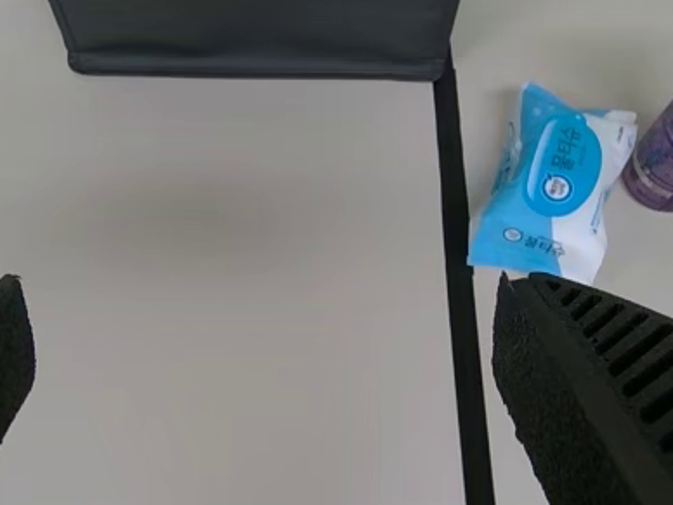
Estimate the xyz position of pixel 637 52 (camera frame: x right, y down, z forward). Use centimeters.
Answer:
(24.7, -16.4, 56.7)

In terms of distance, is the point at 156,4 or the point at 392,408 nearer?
the point at 392,408

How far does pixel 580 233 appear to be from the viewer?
43.7 centimetres

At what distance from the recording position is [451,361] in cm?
44.6

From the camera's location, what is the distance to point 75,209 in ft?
1.572

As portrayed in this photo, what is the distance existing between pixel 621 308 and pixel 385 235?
38.2 cm

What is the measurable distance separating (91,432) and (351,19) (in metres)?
0.332

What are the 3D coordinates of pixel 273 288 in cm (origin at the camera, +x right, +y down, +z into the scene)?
(-4.3, 2.4, 46.1)

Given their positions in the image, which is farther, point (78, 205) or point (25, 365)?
point (78, 205)

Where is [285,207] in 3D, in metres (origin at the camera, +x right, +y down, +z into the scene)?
(-0.037, -0.032, 0.488)

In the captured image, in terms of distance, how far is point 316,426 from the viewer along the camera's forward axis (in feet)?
1.390

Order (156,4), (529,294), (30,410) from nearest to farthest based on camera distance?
(529,294) < (30,410) < (156,4)

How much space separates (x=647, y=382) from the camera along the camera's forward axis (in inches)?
3.44

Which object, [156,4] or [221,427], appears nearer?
[221,427]

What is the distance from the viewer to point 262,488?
0.406 meters

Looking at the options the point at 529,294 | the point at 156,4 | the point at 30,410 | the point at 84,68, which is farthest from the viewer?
the point at 84,68

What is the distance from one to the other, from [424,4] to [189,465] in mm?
345

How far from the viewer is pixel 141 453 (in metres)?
0.411

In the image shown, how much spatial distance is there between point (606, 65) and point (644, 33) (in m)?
0.051

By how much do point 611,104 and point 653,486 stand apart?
52.6 centimetres

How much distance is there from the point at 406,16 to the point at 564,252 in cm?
20.1

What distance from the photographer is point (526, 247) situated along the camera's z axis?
44.9 cm

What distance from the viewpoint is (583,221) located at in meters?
0.437
